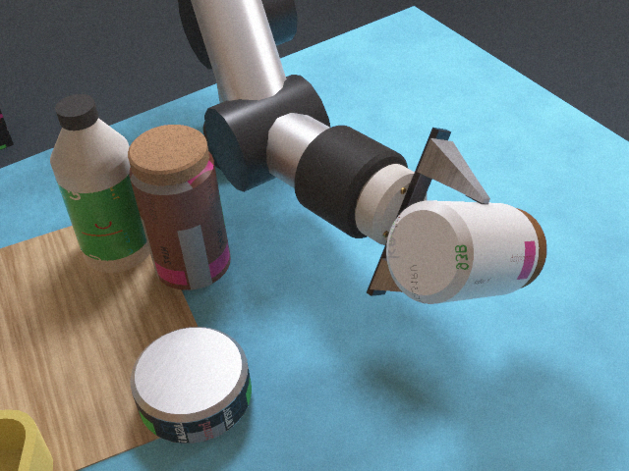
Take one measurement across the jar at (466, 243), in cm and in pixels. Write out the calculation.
True size: about 6.2 cm
Opposite edges: (466, 202), (466, 299)
Size in pixels = 299 - 202 = 97 px
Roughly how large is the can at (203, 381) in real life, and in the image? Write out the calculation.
True size: about 8.2 cm
Opposite edges: (134, 399), (248, 371)
Size in pixels = sqrt((248 - 134)^2 + (399 - 371)^2) = 117 px
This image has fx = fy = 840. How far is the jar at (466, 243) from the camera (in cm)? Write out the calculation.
Depth = focal length * true size / size in pixels = 840 * 6.2 / 97 = 53.7 cm
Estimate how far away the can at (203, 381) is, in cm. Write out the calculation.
Depth = focal length * true size / size in pixels = 840 * 8.2 / 117 = 58.9 cm
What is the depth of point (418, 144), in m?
0.84
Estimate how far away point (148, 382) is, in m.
0.60
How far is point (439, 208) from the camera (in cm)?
52.3
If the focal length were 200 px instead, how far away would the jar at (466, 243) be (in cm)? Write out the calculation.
Depth = focal length * true size / size in pixels = 200 * 6.2 / 97 = 12.8 cm
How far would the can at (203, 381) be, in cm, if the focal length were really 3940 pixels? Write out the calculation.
Depth = focal length * true size / size in pixels = 3940 * 8.2 / 117 = 276.1 cm
